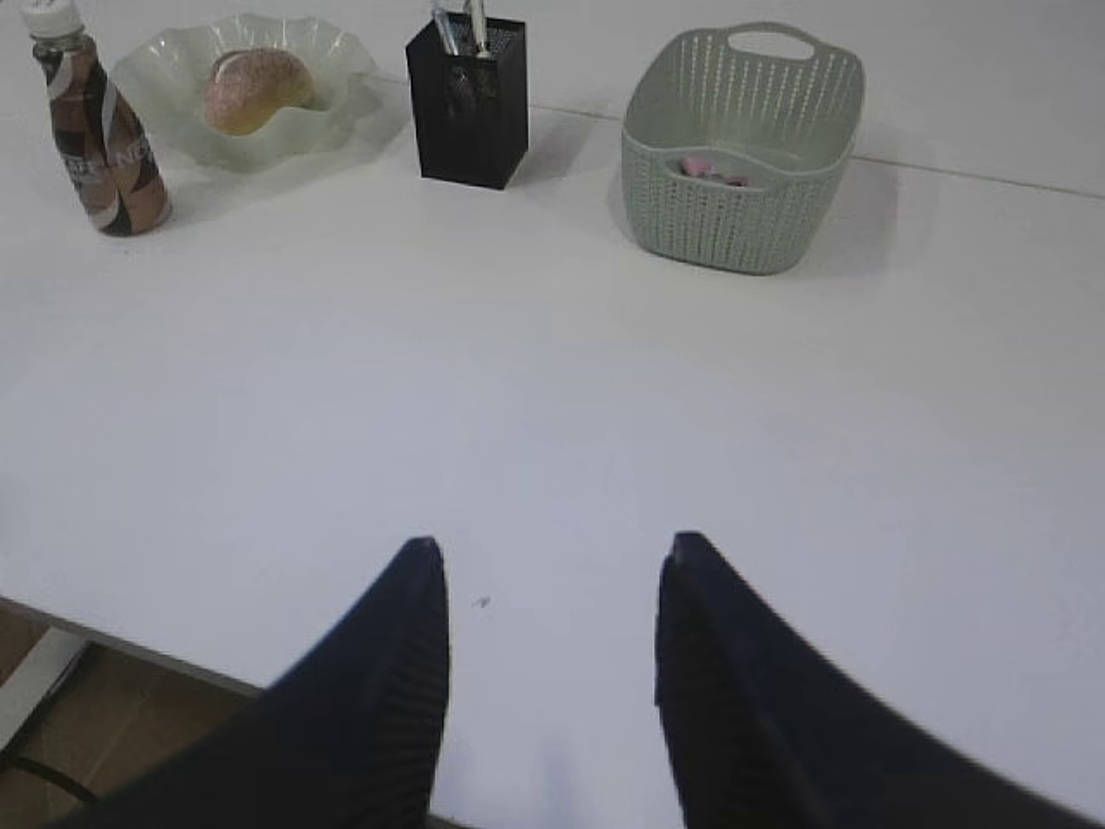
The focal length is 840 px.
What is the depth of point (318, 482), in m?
0.472
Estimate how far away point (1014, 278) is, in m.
0.604
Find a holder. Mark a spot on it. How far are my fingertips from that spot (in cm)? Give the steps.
Where the fingertips would meet: at (547, 558), depth ≈ 12.1 cm
Holder: at (470, 102), depth ≈ 64.1 cm
Ahead = object depth - fingertip depth = 64.1 - 12.1 = 52.0 cm
Right of the fingertips ≈ -6.3 cm
Down from the fingertips ≈ -23.5 cm
Straight-line distance = sqrt(ahead^2 + right^2 + down^2) = sqrt(52.0^2 + (-6.3)^2 + (-23.5)^2) = 57.4 cm
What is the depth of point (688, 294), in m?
0.591
